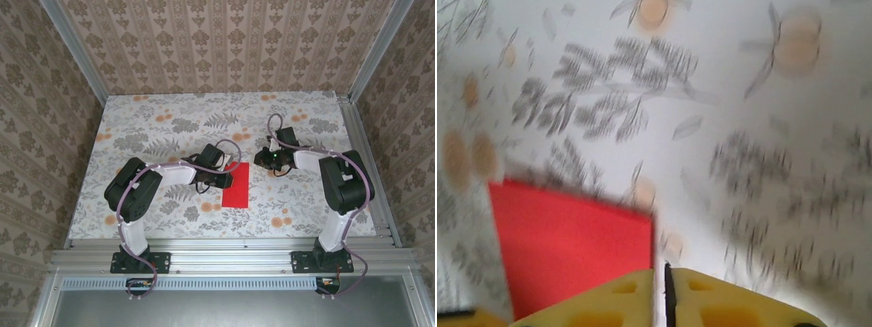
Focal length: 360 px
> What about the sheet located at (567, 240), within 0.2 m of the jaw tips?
yes
